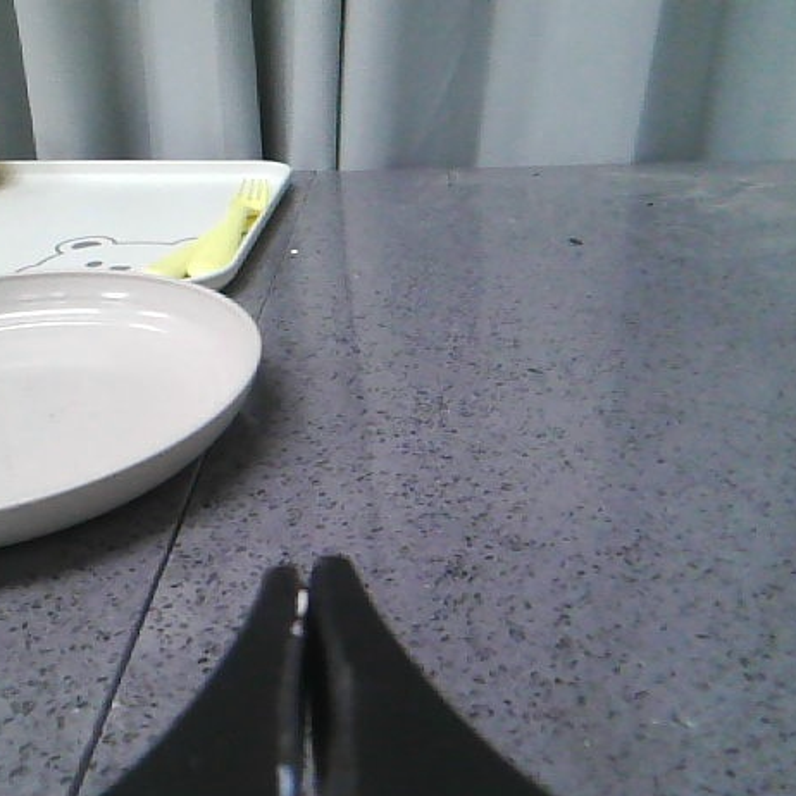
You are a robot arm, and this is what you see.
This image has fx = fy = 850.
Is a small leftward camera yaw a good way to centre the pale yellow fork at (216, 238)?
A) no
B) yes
B)
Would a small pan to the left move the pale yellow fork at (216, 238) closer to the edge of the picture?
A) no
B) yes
A)
